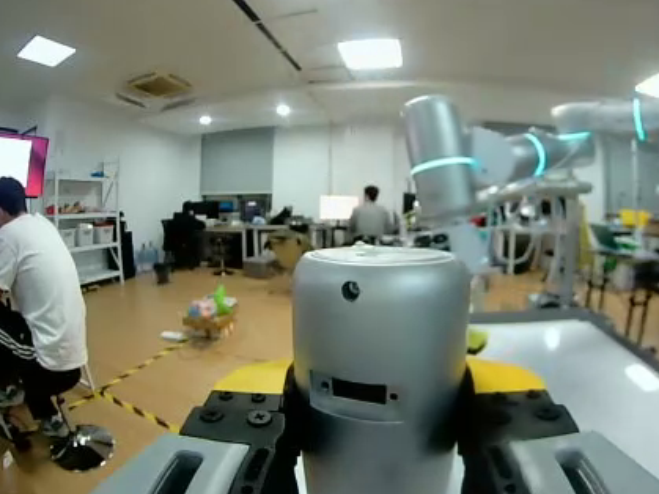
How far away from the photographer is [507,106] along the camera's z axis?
3.93 m

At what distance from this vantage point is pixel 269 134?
5.39 m

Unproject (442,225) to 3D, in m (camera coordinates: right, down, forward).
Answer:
(0.169, -0.031, 0.479)

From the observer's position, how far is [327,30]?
2.54m

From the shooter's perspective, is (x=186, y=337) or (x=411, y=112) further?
(x=186, y=337)

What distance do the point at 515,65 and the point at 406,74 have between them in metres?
1.29

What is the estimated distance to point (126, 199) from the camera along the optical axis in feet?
14.72

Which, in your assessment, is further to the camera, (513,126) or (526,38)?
(513,126)

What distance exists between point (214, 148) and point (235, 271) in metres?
2.25

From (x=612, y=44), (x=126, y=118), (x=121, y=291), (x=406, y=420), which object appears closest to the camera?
(x=406, y=420)

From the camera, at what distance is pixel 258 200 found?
551.9 cm

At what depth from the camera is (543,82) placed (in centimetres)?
308.9

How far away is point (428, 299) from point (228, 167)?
6006mm

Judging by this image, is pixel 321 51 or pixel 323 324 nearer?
pixel 323 324

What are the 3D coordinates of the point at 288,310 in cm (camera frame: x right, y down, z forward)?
(-42.6, 65.0, 335.7)

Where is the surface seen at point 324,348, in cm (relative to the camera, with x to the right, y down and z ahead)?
(-0.2, 2.5, 8.0)

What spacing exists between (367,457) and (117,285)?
16.412 ft

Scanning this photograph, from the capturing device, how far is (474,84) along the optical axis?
3.42m

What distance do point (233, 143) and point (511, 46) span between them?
4667mm

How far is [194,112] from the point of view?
14.835ft

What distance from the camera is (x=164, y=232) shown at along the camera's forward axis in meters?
5.16

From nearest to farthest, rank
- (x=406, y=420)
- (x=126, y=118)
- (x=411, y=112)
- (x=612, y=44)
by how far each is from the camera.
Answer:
(x=406, y=420), (x=411, y=112), (x=612, y=44), (x=126, y=118)

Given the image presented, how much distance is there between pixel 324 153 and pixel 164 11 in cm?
350.5
